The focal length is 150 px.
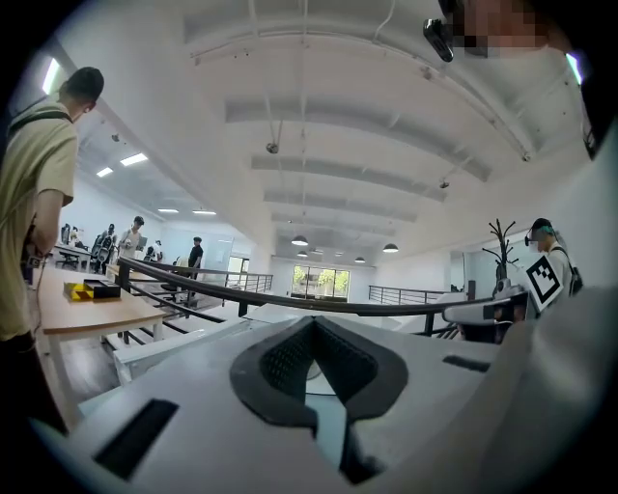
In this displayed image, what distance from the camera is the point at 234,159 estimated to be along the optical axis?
2.557 m

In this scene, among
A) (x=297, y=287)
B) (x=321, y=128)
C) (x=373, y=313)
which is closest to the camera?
(x=373, y=313)

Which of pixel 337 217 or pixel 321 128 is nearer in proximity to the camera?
pixel 321 128

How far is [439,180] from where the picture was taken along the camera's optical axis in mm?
2924

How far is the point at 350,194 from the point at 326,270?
3.426 m

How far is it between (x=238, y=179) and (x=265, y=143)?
3.277 ft

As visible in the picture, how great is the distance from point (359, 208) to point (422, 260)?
3394 mm

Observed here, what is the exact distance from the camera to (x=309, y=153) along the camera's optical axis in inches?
116.63

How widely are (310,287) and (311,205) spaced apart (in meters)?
3.301

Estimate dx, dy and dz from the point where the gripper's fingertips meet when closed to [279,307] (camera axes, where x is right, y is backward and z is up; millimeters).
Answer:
(-147, -510, -227)

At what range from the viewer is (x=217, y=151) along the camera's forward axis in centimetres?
202.7

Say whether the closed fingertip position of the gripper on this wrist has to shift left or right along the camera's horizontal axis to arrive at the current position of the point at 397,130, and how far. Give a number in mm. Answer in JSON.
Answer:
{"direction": "right", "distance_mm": 1500}

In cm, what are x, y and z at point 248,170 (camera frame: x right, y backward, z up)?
(-153.7, -323.4, 187.0)

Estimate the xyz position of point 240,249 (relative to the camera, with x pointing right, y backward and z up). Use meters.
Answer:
(-2.463, -4.873, -0.146)

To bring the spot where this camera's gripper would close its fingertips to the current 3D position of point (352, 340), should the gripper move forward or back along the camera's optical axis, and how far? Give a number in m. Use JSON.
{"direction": "back", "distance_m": 0.036}

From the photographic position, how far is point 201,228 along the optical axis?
14.329 ft

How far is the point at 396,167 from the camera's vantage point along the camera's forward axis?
2946 millimetres

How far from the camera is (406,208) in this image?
4379mm

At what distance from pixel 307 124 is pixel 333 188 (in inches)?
81.16

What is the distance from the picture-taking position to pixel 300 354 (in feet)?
0.277

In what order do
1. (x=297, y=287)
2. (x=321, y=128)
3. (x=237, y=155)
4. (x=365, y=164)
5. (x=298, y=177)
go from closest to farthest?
(x=321, y=128) → (x=237, y=155) → (x=365, y=164) → (x=298, y=177) → (x=297, y=287)

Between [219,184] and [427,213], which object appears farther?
[427,213]

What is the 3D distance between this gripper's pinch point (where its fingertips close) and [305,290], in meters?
5.978

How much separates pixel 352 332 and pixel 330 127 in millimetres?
2978

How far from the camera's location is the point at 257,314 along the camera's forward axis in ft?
1.547

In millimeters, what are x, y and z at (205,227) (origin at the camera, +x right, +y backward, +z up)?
(-3653, -4404, 630)
